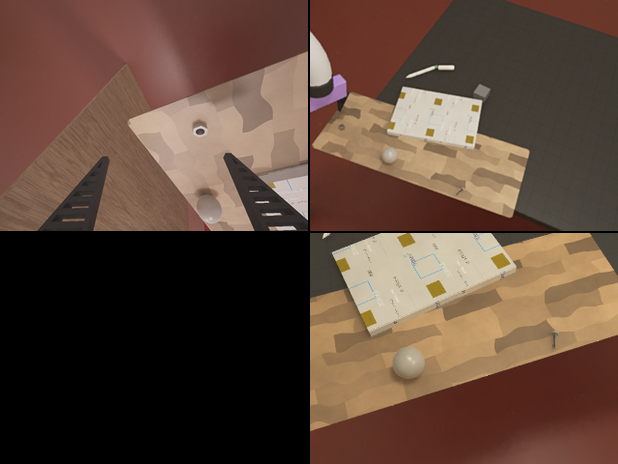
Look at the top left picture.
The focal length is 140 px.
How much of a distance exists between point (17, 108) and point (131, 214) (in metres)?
1.389

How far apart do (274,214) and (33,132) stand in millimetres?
1843

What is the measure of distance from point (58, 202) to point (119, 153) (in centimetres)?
27.6

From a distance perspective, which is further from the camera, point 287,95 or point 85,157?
point 85,157

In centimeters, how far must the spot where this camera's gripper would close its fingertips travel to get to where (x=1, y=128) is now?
205.4

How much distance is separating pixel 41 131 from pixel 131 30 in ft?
4.308

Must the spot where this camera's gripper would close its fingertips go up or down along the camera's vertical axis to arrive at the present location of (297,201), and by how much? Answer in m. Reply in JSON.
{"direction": "down", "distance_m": 0.095}

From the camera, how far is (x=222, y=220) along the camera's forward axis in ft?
1.083

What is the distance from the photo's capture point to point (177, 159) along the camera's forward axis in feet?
0.726

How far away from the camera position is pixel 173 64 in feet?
2.843

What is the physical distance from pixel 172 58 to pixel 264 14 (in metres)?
0.461

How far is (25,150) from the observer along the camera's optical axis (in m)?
1.649

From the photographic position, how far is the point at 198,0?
678 millimetres

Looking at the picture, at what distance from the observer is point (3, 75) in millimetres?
1074

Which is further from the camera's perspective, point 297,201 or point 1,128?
point 1,128

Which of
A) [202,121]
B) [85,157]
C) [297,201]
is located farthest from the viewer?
[85,157]

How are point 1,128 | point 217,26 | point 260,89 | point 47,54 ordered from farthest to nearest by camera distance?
point 1,128 > point 47,54 > point 217,26 > point 260,89

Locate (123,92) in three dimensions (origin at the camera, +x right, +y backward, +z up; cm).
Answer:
(-16.2, -76.5, 12.4)

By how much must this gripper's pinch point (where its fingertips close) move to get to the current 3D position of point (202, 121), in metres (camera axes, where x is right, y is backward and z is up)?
(0.048, -0.048, 0.029)

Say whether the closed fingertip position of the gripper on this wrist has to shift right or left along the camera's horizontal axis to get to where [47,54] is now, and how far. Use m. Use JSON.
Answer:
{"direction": "left", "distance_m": 0.699}

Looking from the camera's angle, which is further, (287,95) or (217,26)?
(217,26)

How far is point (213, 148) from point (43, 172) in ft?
1.209

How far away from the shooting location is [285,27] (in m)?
0.696

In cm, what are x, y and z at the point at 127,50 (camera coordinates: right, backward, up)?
(-15.8, -85.4, 38.7)

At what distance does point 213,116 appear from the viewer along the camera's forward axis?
0.546 feet

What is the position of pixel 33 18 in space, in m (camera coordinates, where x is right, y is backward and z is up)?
(-0.686, -0.819, 0.549)

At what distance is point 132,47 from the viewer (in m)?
0.840
